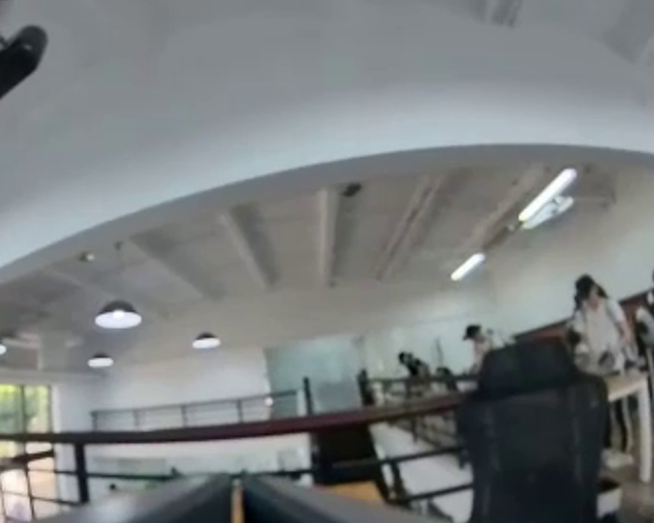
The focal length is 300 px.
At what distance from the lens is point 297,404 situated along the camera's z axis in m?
5.842

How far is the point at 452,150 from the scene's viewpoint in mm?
1620

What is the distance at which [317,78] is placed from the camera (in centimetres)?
182.6

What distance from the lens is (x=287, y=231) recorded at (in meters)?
5.147

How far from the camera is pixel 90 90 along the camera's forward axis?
74.06 inches

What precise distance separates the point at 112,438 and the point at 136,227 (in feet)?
3.892

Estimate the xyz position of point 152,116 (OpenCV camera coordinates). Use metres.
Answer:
(-1.079, -1.028, 1.740)

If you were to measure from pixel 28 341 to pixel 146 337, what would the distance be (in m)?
2.665

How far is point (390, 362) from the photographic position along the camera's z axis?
6.112 meters

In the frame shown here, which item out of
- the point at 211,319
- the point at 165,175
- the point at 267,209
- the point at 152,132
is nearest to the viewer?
the point at 165,175

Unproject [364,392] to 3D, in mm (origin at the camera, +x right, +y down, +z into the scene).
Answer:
(896, 2703, 6055)

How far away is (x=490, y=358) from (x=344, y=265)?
17.927 feet

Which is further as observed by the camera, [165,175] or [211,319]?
[211,319]

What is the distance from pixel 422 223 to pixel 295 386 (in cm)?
403.4

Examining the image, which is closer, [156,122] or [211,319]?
[156,122]

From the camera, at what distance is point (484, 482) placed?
861 millimetres

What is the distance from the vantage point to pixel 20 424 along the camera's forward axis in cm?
341.2

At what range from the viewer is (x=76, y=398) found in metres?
4.782

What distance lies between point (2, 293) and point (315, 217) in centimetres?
606.8

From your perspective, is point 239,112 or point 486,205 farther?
point 486,205

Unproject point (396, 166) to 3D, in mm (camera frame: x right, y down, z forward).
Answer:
(371, -501, 1649)

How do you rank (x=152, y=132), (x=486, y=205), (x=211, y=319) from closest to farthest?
(x=152, y=132)
(x=486, y=205)
(x=211, y=319)

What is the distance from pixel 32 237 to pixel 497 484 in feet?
8.916
